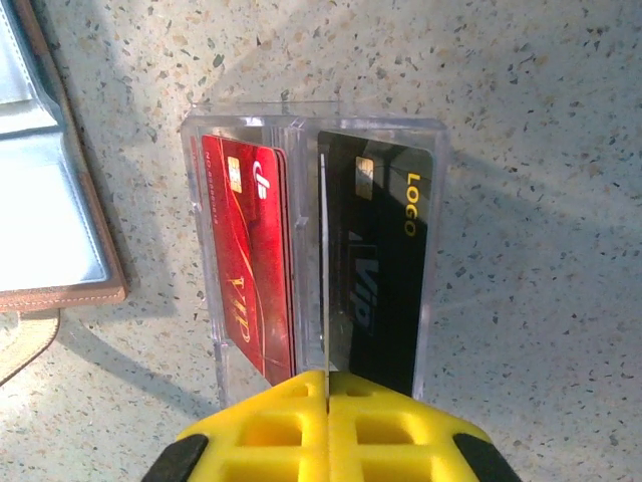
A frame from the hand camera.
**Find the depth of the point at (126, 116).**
5.9 inches

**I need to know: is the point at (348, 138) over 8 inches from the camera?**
nope

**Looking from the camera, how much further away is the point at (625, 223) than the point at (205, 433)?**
3.3 inches

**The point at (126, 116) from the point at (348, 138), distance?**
3.9 inches

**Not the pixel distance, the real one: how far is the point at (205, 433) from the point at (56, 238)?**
5.4 inches

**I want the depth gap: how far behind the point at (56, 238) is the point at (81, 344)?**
1.3 inches

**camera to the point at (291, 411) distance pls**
2.8 inches

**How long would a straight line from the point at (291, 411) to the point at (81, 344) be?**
6.7 inches

